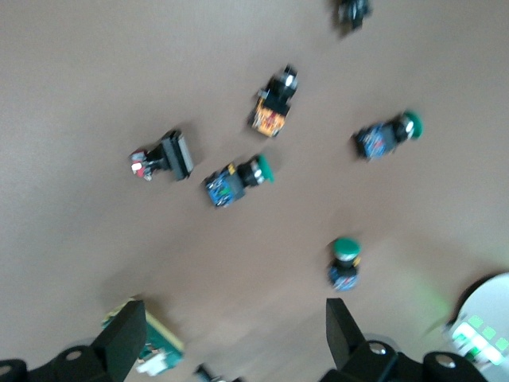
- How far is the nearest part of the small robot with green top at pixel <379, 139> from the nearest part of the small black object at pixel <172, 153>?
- 0.203 m
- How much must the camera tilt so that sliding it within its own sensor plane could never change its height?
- 26°
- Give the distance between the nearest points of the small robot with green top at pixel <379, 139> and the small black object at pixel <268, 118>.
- 0.102 m
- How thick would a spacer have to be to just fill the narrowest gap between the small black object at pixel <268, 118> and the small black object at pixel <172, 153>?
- 0.074 m
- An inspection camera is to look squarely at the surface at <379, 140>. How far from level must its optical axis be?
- 82°
